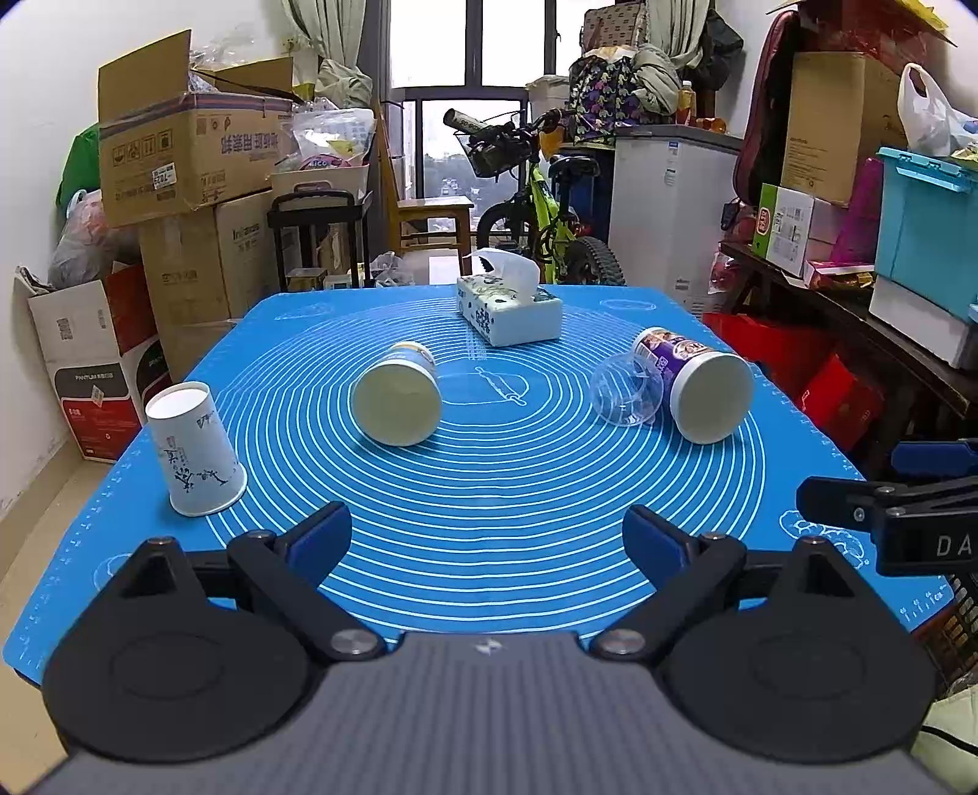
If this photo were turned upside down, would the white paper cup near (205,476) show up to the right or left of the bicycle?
right
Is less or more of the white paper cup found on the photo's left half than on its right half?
more
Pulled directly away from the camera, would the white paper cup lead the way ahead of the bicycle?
no
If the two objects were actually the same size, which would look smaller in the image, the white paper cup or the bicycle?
the bicycle
